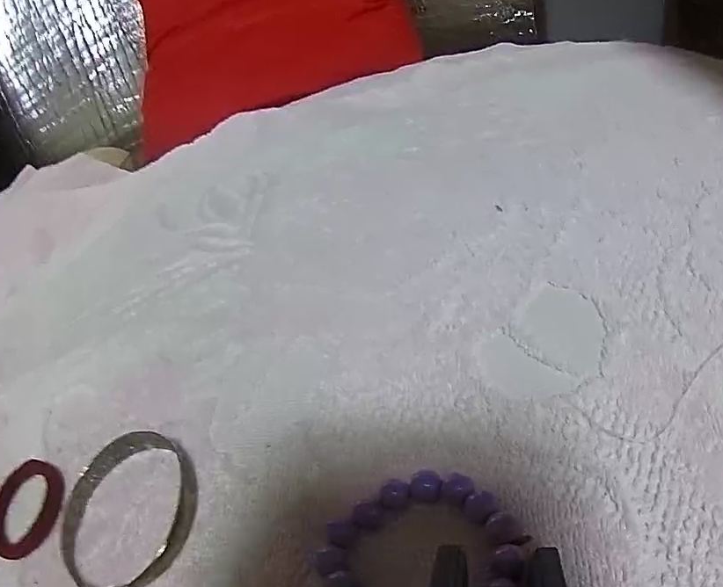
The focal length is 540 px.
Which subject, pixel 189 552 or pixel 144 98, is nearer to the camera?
pixel 189 552

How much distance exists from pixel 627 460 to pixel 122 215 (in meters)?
0.468

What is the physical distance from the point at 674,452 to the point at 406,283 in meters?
0.124

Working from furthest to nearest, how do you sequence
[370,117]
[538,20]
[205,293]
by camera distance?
[538,20] → [370,117] → [205,293]

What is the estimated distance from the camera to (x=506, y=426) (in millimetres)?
148

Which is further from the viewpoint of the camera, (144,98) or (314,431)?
(144,98)

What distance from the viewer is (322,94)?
553 millimetres

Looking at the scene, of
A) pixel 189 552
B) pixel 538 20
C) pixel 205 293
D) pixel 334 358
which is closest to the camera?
pixel 189 552

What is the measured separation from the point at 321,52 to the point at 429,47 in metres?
0.272

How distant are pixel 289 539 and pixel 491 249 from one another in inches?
5.43

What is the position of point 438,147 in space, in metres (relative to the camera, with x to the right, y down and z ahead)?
(0.043, -0.090, 0.320)

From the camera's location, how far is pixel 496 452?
0.143 metres

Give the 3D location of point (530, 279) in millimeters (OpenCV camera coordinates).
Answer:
(62, -6, 195)

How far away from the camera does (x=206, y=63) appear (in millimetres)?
704

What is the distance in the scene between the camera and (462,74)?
0.450m

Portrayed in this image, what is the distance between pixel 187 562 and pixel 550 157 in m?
0.250

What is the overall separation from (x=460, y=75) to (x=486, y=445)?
38.8cm

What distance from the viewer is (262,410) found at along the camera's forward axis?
7.43 inches

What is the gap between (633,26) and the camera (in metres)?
0.801

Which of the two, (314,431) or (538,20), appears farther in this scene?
(538,20)

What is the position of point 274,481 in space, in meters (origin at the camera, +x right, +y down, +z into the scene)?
(-0.029, 0.057, 0.162)

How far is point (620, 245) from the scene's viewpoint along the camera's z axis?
19.6cm

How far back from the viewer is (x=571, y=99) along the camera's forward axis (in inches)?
13.19
